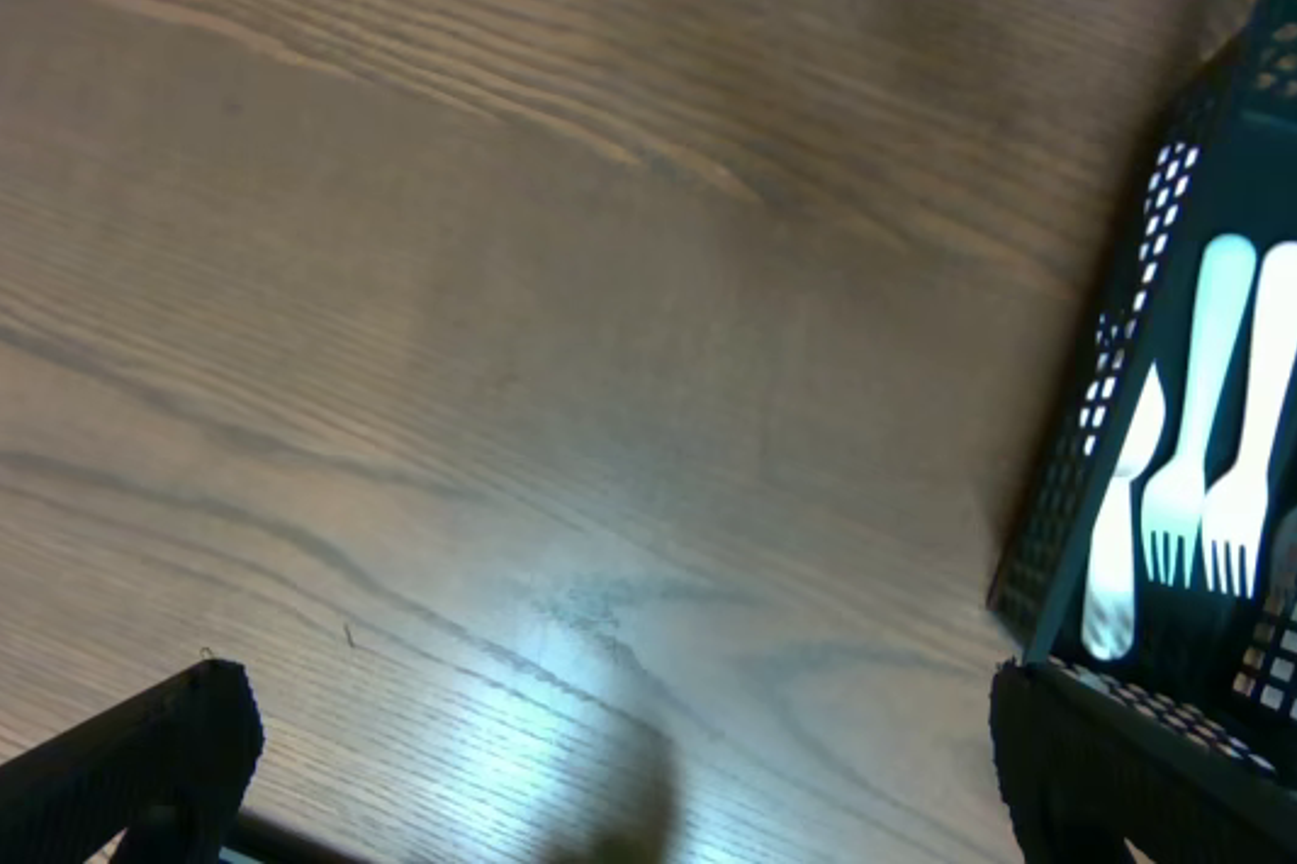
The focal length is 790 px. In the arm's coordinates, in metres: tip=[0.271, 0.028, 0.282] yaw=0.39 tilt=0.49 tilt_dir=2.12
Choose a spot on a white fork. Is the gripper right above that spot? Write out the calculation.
White fork: pixel (1286, 281)
Spot straight below the gripper: (664, 511)
Gap right in the picture ≈ 0.280 m
Gap up in the picture ≈ 0.109 m
Picture right, in the arm's axes = (cos(yaw), sin(yaw)) = (cos(0.39), sin(0.39)) = (0.925, 0.380)
Picture up, in the arm's axes = (-sin(yaw), cos(yaw)) = (-0.380, 0.925)
Move = gap right × picture right + gap up × picture up = 0.280 × (0.925, 0.380) + 0.109 × (-0.380, 0.925) = (0.218, 0.207) m
New position = tip + move = (0.271, 0.028) + (0.218, 0.207) = (0.489, 0.235) m
Distance to move = √(0.218² + 0.207²) = 0.301 m
Lined up (within 0.02 m)? 0.301 ≥ 0.02, so no
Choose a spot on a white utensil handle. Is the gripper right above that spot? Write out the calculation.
White utensil handle: pixel (1227, 268)
Spot straight below the gripper: (664, 511)
Gap right in the picture ≈ 0.256 m
Gap up in the picture ≈ 0.114 m
Picture right, in the arm's axes = (cos(yaw), sin(yaw)) = (cos(0.39), sin(0.39)) = (0.925, 0.380)
Picture up, in the arm's axes = (-sin(yaw), cos(yaw)) = (-0.380, 0.925)
Move = gap right × picture right + gap up × picture up = 0.256 × (0.925, 0.380) + 0.114 × (-0.380, 0.925) = (0.193, 0.203) m
New position = tip + move = (0.271, 0.028) + (0.193, 0.203) = (0.464, 0.231) m
Distance to move = √(0.193² + 0.203²) = 0.280 m
Lined up (within 0.02 m)? 0.280 ≥ 0.02, so no
